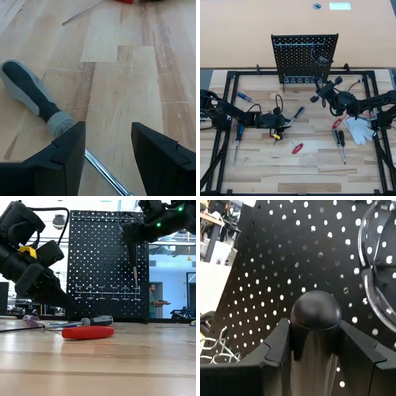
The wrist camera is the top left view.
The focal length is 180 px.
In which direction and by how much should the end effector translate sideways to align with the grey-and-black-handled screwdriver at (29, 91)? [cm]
7 centimetres left
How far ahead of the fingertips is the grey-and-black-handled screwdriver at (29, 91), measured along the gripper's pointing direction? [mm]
57 millimetres
